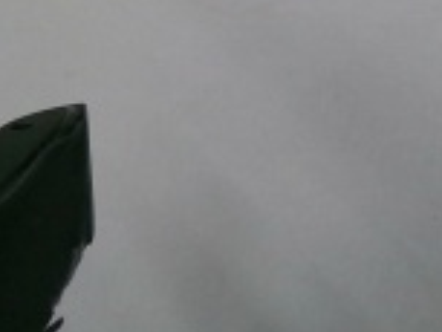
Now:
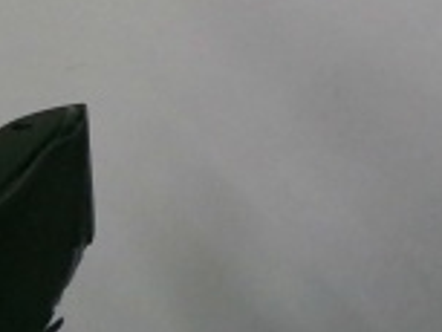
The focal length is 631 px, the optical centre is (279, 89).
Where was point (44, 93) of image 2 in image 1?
[44, 97]
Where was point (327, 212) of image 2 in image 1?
[328, 216]
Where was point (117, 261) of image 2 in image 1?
[117, 268]
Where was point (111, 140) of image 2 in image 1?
[111, 146]
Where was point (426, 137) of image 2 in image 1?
[427, 140]
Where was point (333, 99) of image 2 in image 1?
[333, 103]
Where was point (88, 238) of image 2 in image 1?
on the gripper
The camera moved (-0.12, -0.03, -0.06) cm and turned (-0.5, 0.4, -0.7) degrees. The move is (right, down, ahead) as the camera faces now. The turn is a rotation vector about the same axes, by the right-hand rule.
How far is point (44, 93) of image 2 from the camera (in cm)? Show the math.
Same point in image 1: (44, 97)
Lens distortion: small
With the camera's turn undone = (44, 97) rotated by (0.5, -0.4, 0.7) degrees = (39, 89)
Shift in x = 39 - 44 = -5 px, too small to triangulate
Depth ≈ 16.8 cm
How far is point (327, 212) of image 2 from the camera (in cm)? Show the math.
Same point in image 1: (328, 216)
Lens distortion: small
With the camera's turn undone = (328, 216) rotated by (0.5, -0.4, 0.7) degrees = (322, 211)
Shift in x = 322 - 327 = -5 px, too small to triangulate
Depth ≈ 14.2 cm
